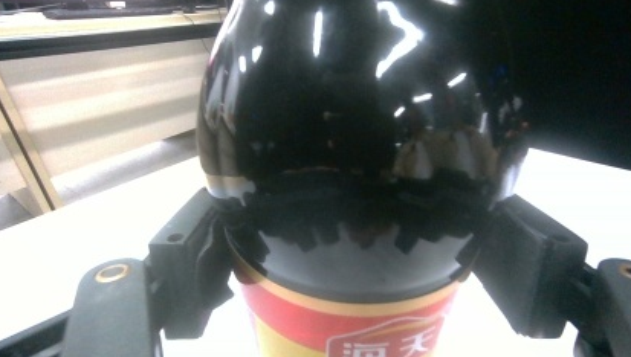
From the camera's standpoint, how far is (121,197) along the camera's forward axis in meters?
0.357

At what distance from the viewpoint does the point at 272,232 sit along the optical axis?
61 millimetres

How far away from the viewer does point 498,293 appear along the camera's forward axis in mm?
80

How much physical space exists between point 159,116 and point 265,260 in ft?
5.030

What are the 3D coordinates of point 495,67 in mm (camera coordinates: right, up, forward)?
(29, 18, 53)

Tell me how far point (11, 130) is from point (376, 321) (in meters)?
1.408

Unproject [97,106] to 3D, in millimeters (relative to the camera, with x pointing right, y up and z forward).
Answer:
(-808, 269, 1227)

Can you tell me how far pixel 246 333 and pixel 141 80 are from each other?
1.376 m

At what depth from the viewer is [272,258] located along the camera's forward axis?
6.4 cm

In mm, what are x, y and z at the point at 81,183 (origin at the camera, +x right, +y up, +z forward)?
(-912, -21, 1292)

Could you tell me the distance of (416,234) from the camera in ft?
0.188

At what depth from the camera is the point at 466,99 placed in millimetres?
51

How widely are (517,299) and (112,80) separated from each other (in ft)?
4.803

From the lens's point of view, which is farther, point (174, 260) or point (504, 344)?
point (504, 344)

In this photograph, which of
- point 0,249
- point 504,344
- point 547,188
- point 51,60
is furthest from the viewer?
point 51,60

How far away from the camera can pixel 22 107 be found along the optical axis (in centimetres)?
106.6

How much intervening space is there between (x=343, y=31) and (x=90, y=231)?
1.118ft

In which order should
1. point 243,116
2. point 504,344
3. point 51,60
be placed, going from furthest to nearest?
point 51,60 > point 504,344 > point 243,116

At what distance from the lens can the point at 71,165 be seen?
1.229 m

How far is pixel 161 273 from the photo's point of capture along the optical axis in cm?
7.0

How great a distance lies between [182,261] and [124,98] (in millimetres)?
1450

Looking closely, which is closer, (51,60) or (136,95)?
(51,60)
